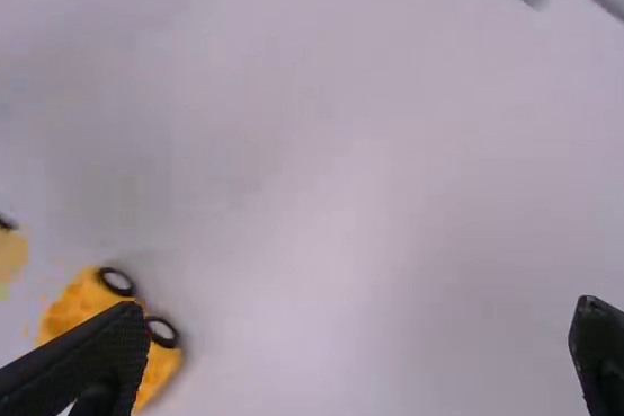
### Is the separation between the car near column 96, row 289 and the tool tip below 40 cm? (yes/no)
yes

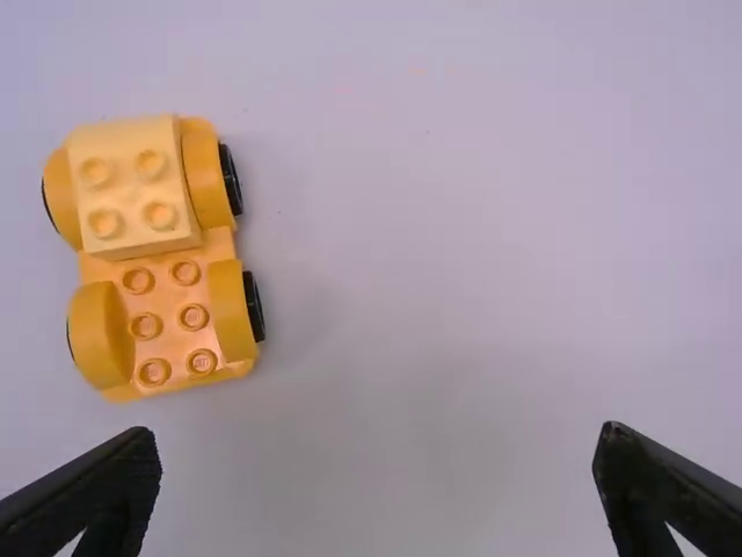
### Is the separation between the pale yellow block near column 135, row 209 and the tool tip below 20 cm? (yes/no)
yes

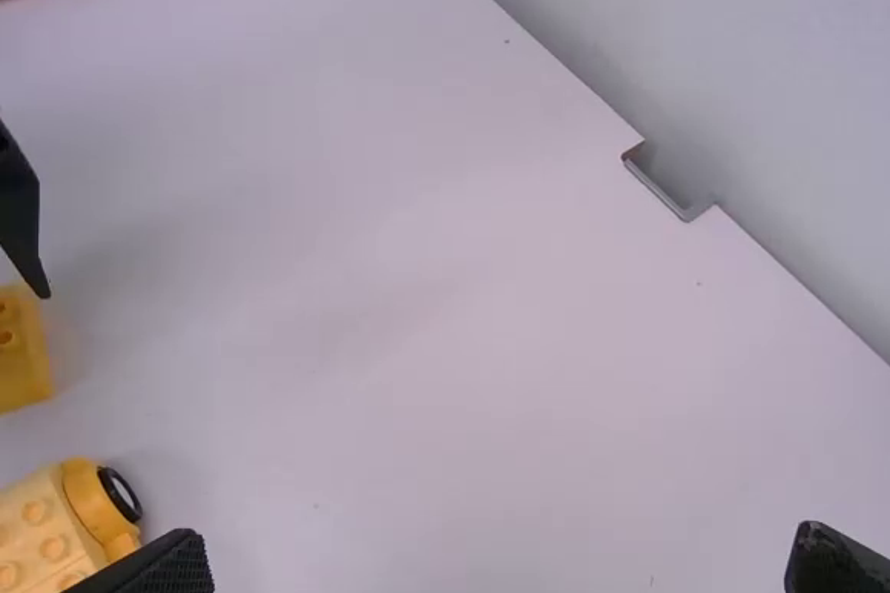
### Is the separation between the block near column 25, row 377 and the tool tip below 20 cm? (yes/no)
no

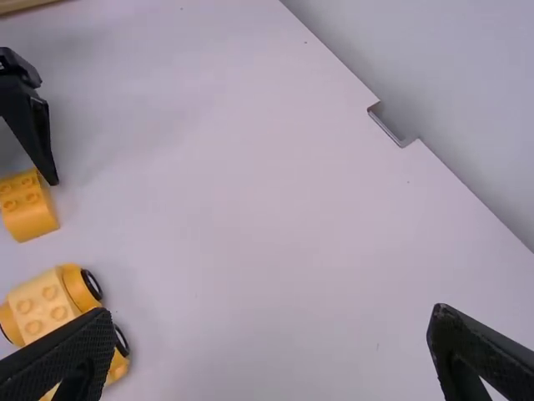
### Is the separation between the block near column 28, row 210 and the tool tip below 20 cm? (yes/no)
no

